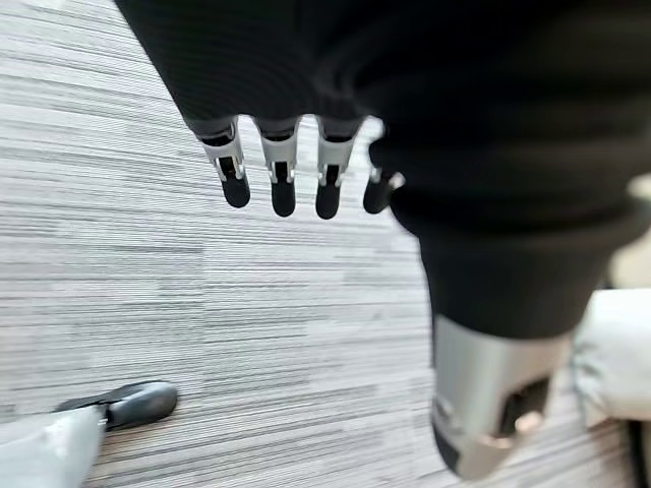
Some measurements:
Of the two, point x=287, y=124 and point x=191, y=87, which one is farther back? Point x=287, y=124
Which is nearer to the camera, would you say: point x=197, y=289 or point x=194, y=55? Point x=194, y=55
Distance of point x=197, y=289 relative to point x=191, y=87? Roughly 0.557 m
Say whether point x=286, y=127 sits closer to the lens than point x=230, y=426 does. Reply YES or NO. YES
Find the distance between point x=102, y=212 and the camera. Roughly 0.548 m
Please determine how far apart point x=287, y=124 and point x=230, y=426 are. Roughly 0.600 m
